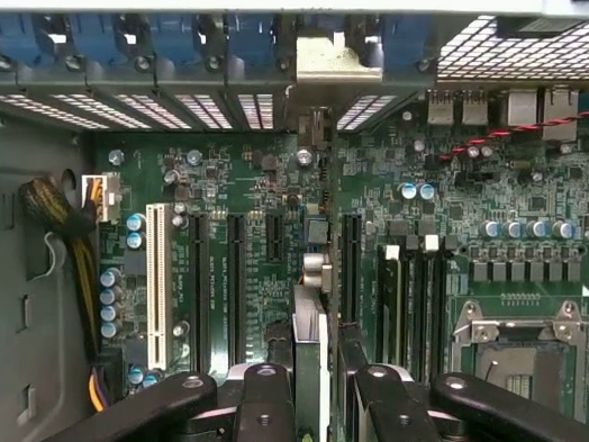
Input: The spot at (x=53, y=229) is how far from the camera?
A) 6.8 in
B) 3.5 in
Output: A)
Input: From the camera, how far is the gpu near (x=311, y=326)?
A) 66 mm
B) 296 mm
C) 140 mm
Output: C)
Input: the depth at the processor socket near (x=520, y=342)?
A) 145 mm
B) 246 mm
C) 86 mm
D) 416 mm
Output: B)
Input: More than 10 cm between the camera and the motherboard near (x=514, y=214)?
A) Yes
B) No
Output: A)
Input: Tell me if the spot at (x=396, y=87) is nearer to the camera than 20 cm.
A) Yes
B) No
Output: A)
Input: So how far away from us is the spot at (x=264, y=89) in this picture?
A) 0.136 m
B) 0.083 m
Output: A)
